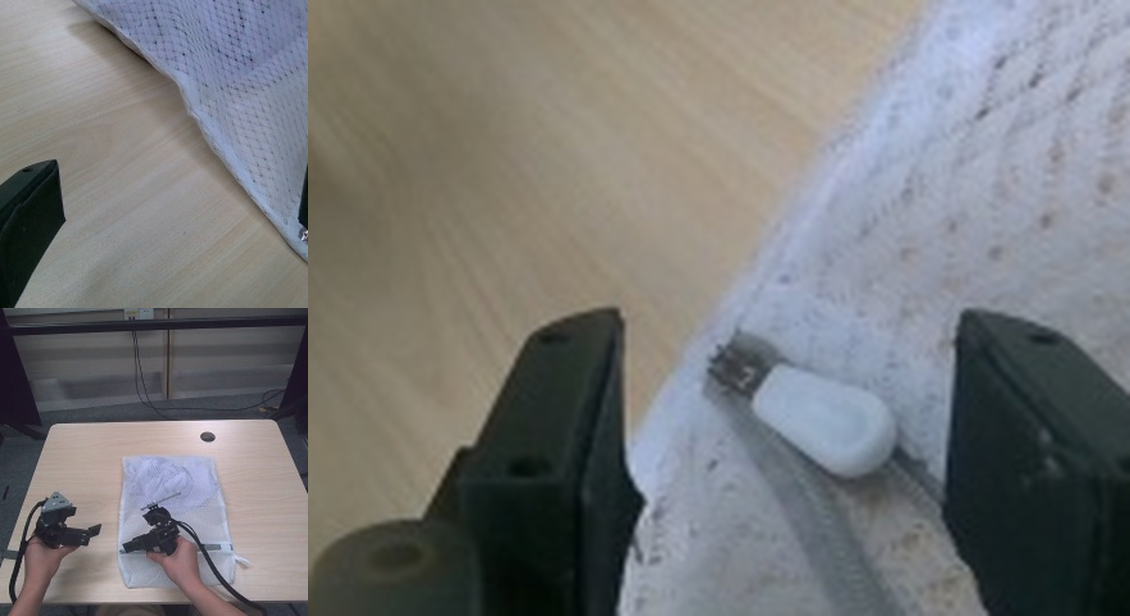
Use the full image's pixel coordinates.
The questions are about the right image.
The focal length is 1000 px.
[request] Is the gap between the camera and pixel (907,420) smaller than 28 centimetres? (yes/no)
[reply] Yes.
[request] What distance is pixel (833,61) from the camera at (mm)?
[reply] Roughly 149 millimetres.
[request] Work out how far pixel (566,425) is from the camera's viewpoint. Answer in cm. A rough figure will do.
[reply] Roughly 8 centimetres.
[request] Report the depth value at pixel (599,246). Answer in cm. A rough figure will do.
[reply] Roughly 17 centimetres.
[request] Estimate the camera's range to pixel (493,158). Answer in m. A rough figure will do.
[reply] Roughly 0.19 metres.
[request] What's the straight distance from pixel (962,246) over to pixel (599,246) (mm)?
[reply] Roughly 63 millimetres.
